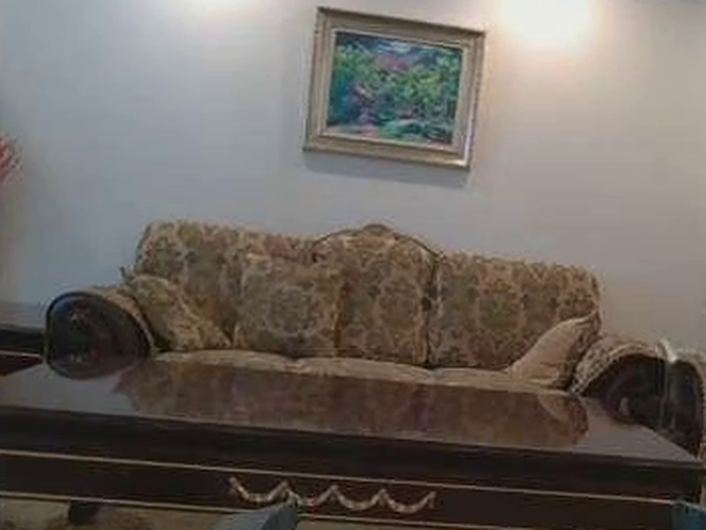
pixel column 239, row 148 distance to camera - 383 cm.
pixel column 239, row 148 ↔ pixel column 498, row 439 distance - 241 cm.
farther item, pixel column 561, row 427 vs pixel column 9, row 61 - Pixel column 9, row 61.
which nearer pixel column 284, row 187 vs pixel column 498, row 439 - Pixel column 498, row 439.
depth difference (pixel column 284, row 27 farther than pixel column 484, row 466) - 209 cm.
